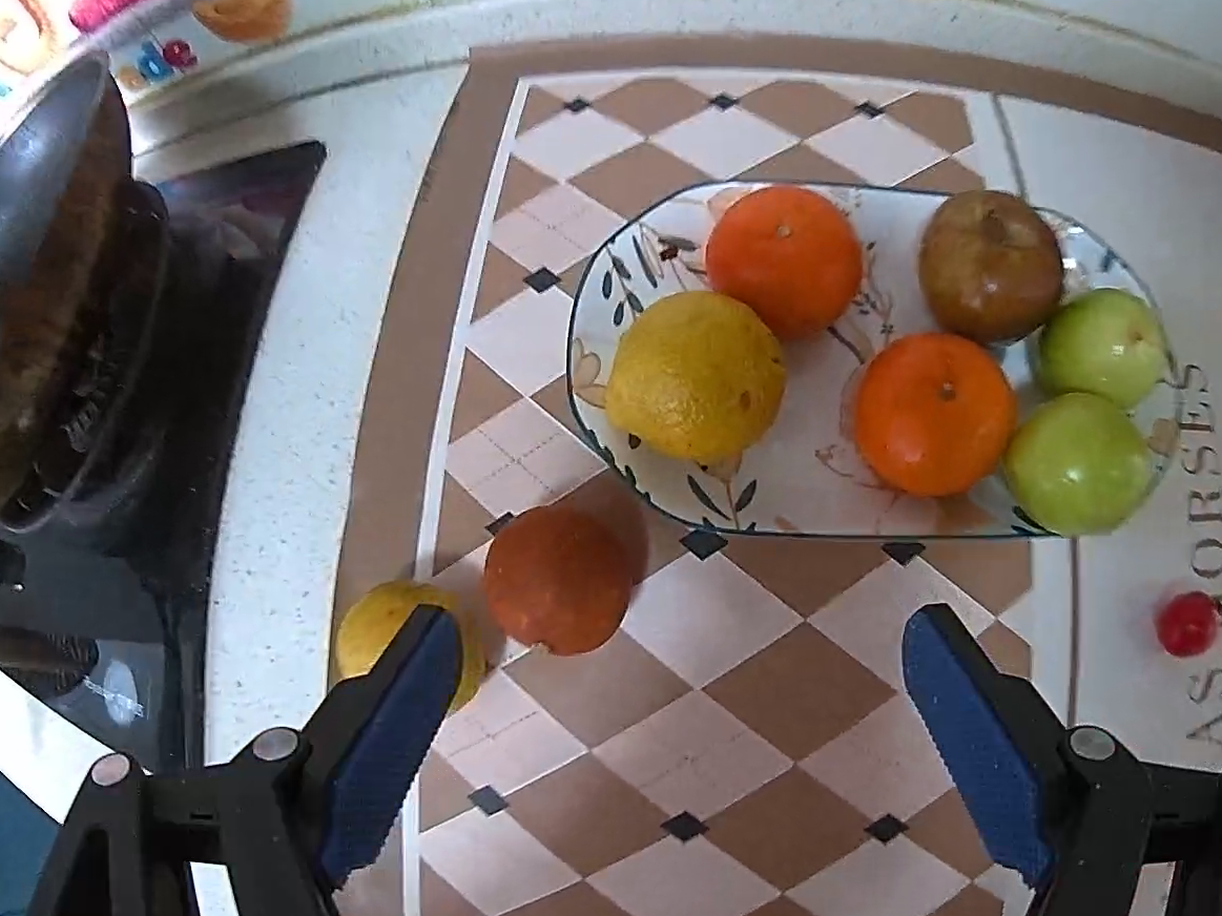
Placing cropped thumbnails of the green apple at pixel (1080,465) and the yellow fruit at pixel (695,386) side by side in their original left-to-right order, which would be at the right end, the green apple at pixel (1080,465) or the yellow fruit at pixel (695,386)?

the green apple

Reading the image from its top edge downward, does the yellow fruit at pixel (695,386) come before the small red fruit at pixel (1191,622)?

yes

Relative to the brown apple at pixel (992,271), is the camera's pointing error a leftward one?

yes

Trimming a strip off just one side edge, which side, left or right, would you crop to cut out the small red fruit at pixel (1191,622) but keep the brown apple at pixel (992,271)?

right

Turn the picture upside down. Is the yellow fruit at pixel (695,386) now to the right or left of the small red fruit at pixel (1191,622)?

right

Does a leftward nudge carry the green apple at pixel (1080,465) toward the centre or away from the centre of the image?

toward the centre

